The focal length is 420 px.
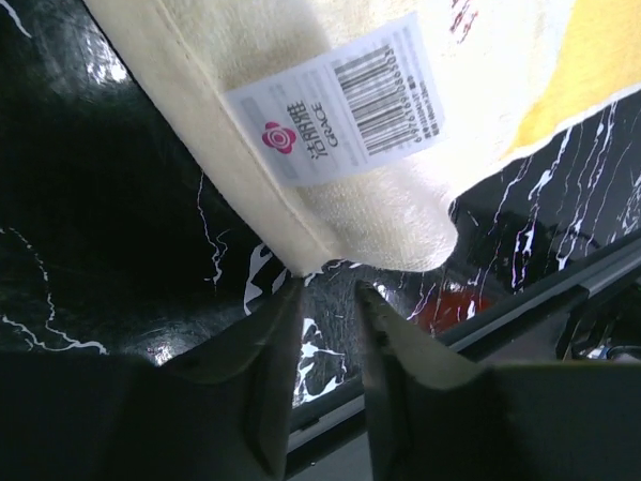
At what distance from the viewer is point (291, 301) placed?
124 mm

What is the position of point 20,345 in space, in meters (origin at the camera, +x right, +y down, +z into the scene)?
(-0.076, 0.026, 0.106)

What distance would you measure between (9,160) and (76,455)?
8.5 centimetres

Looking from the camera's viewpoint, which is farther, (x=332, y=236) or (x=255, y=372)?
(x=332, y=236)

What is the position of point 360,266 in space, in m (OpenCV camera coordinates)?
(0.016, 0.010, 0.169)

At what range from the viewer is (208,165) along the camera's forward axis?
114 millimetres

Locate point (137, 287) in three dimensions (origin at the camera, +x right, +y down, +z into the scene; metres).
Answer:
(-0.051, 0.013, 0.118)

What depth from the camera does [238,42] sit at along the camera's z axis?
99mm

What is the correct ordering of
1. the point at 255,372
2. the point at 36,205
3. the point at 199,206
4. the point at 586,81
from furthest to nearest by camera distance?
the point at 586,81 > the point at 199,206 > the point at 36,205 > the point at 255,372

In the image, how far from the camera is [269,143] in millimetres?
114

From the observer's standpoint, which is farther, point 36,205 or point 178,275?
point 178,275

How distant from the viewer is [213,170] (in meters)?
0.116

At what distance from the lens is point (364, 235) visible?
14.0 centimetres

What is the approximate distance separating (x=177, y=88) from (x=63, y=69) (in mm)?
23

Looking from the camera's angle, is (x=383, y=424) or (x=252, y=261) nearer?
(x=383, y=424)

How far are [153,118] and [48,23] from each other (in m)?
0.027

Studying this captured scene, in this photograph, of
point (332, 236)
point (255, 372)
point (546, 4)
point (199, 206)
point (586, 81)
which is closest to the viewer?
point (255, 372)

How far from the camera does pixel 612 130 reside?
25.6 cm

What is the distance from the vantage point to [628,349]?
0.372 meters

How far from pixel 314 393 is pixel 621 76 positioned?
0.240m

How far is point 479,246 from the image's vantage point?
0.714 ft

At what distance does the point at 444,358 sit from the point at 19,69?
0.103 metres
